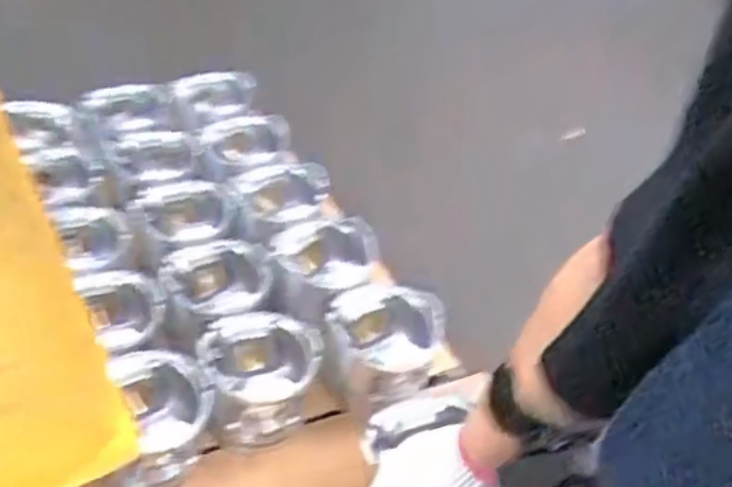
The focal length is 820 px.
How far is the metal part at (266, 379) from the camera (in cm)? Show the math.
Edges: (258, 312), (258, 447)
Physical size ≈ 13.5 cm
Size in pixels = 447 − 312 = 135 px
Distance from the camera = focal length × physical size / size in pixels = 820 × 13.5 / 135 = 82.0 cm
